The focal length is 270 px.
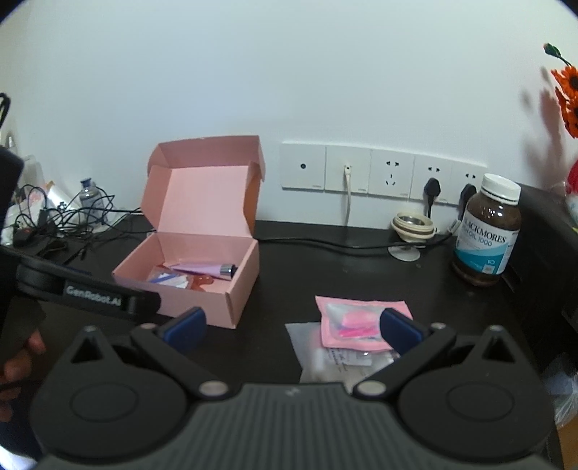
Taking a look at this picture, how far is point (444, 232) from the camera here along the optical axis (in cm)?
50.7

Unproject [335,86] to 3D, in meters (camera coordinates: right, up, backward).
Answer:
(0.080, 0.291, -0.422)

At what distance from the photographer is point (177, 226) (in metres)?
0.388

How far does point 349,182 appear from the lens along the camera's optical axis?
0.469 meters

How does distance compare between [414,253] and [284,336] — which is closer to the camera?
[284,336]

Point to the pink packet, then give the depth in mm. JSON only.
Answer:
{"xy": [361, 318], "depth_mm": 280}

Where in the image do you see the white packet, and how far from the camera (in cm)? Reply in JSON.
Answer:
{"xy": [325, 356], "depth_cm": 24.8}

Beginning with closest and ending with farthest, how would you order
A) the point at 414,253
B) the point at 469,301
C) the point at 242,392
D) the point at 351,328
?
the point at 242,392, the point at 351,328, the point at 469,301, the point at 414,253

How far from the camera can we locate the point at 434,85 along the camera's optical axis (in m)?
0.381

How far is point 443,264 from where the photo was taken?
0.409 metres

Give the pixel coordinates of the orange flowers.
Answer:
(567, 98)

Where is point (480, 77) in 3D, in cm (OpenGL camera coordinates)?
(37.0, 33.1, -34.5)

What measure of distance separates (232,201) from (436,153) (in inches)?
15.26

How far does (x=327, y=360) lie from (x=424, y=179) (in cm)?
39.5

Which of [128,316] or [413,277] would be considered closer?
[128,316]

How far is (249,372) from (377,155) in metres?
0.420

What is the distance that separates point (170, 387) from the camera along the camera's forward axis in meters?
0.052

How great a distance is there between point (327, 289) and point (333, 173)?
241 millimetres

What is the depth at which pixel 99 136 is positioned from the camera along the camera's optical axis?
0.544 metres

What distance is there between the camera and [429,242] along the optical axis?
47.1 centimetres
